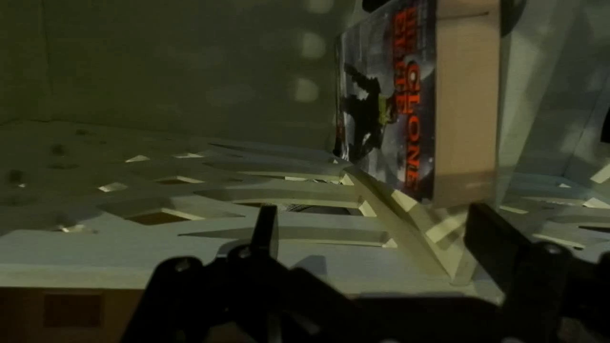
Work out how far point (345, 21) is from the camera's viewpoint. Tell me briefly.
The camera is 14.1 inches from point (345, 21).
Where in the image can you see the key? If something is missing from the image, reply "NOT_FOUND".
NOT_FOUND
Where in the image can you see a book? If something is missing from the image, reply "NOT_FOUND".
(411, 105)
